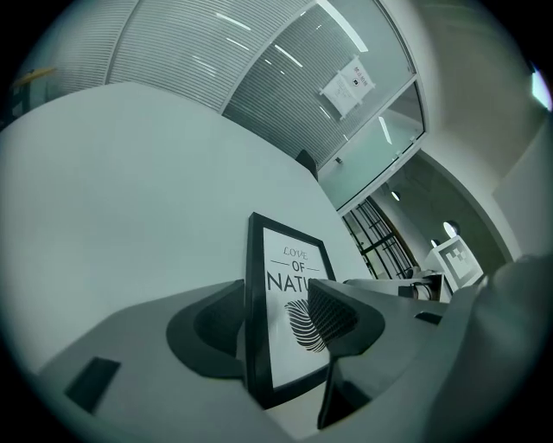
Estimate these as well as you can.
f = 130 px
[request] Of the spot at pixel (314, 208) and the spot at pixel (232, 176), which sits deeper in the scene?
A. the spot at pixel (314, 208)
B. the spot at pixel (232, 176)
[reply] A
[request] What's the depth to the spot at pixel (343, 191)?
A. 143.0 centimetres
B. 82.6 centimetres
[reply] A
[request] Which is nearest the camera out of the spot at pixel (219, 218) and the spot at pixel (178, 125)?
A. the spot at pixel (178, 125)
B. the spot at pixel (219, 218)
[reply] B
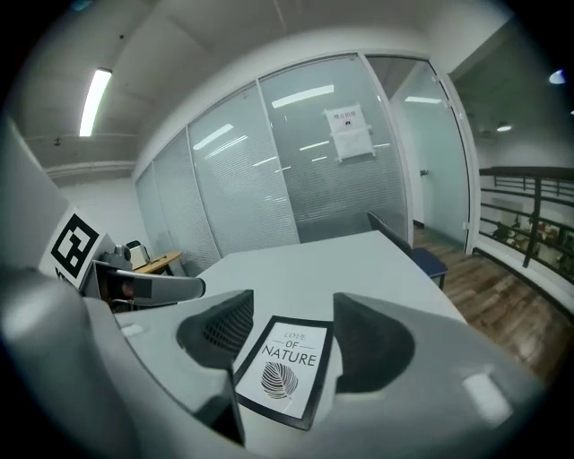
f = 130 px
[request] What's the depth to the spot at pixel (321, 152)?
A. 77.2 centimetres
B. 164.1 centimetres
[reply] A
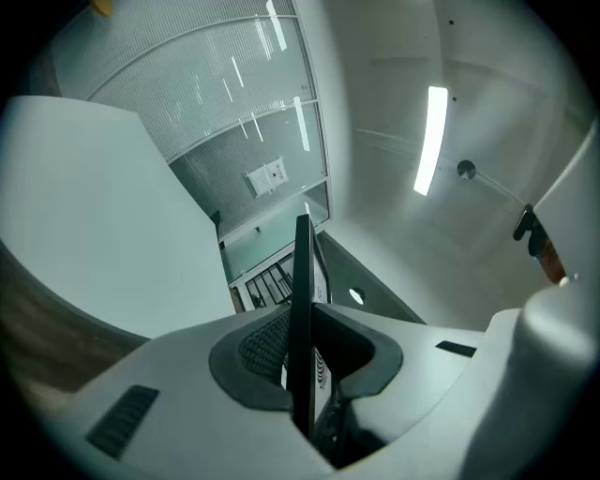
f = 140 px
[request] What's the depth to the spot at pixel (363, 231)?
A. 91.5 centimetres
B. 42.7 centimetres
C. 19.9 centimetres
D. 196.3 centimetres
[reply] D
